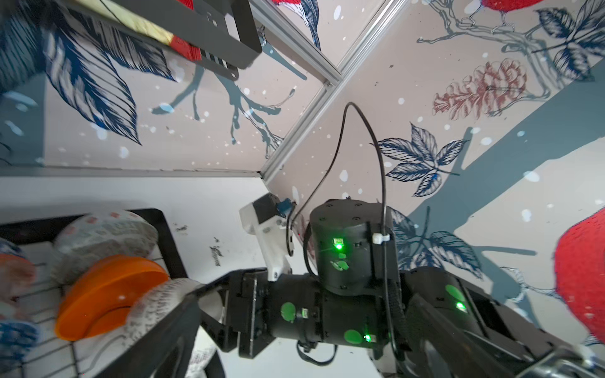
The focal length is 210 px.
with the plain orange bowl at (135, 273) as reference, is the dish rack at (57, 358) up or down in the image down
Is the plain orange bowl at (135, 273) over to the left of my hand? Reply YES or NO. YES
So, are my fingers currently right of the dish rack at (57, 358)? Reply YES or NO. YES
